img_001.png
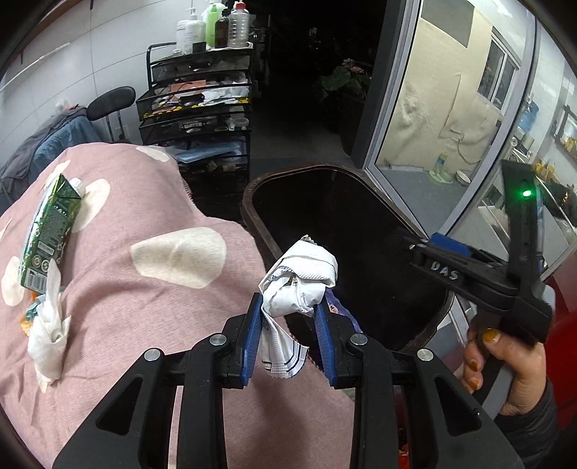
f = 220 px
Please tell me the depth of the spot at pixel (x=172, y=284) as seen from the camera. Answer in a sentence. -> The distance from the camera to the spot at pixel (x=172, y=284) is 13.0 centimetres.
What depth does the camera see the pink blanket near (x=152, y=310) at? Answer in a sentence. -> The camera sees the pink blanket near (x=152, y=310) at a depth of 11.5 centimetres.
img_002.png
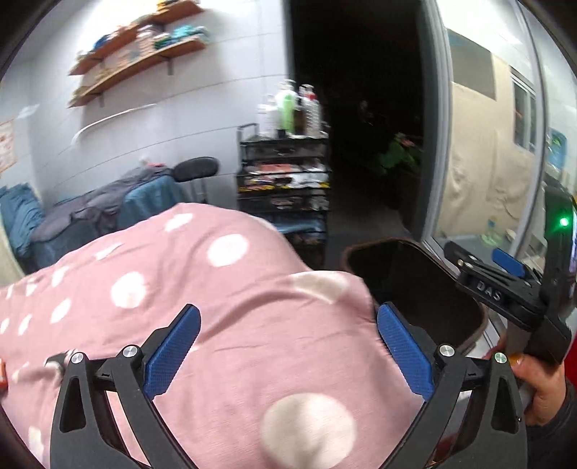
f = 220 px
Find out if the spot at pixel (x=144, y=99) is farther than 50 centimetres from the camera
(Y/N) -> Y.
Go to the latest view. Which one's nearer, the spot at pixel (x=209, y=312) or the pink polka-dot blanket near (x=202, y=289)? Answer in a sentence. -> Of the spot at pixel (x=209, y=312) and the pink polka-dot blanket near (x=202, y=289), the shallower in depth is the spot at pixel (x=209, y=312).
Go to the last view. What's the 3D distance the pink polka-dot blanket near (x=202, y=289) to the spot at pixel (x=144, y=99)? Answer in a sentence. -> The Euclidean distance from the pink polka-dot blanket near (x=202, y=289) to the spot at pixel (x=144, y=99) measures 151.8 centimetres.
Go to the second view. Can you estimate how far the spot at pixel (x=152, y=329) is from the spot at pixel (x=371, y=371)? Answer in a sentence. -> The distance separating the spot at pixel (x=371, y=371) and the spot at pixel (x=152, y=329) is roughly 29.8 centimetres.
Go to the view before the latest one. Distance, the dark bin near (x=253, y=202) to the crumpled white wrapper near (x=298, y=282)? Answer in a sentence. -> The dark bin near (x=253, y=202) and the crumpled white wrapper near (x=298, y=282) are 20.9 centimetres apart.
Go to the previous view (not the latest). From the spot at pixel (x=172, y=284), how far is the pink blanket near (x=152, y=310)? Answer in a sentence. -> The distance of the spot at pixel (x=172, y=284) from the pink blanket near (x=152, y=310) is about 2.3 centimetres.
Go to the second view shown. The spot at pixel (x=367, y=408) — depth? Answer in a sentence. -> Relative to the camera, the spot at pixel (x=367, y=408) sits at a depth of 13.3 centimetres.
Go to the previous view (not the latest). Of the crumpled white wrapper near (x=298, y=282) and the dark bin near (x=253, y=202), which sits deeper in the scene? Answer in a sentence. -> Between the crumpled white wrapper near (x=298, y=282) and the dark bin near (x=253, y=202), the object deeper in the scene is the dark bin.
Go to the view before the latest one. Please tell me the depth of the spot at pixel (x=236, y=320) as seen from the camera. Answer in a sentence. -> Measured from the camera, the spot at pixel (x=236, y=320) is 9.5 centimetres away.
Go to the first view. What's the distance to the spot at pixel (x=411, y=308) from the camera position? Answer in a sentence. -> The distance from the camera to the spot at pixel (x=411, y=308) is 30.6 centimetres.
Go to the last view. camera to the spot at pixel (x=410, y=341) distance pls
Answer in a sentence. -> The spot at pixel (x=410, y=341) appears at a camera distance of 7.4 centimetres.
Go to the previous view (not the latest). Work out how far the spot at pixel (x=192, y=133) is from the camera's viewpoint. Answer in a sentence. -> The range from the camera to the spot at pixel (x=192, y=133) is 50.5 centimetres.
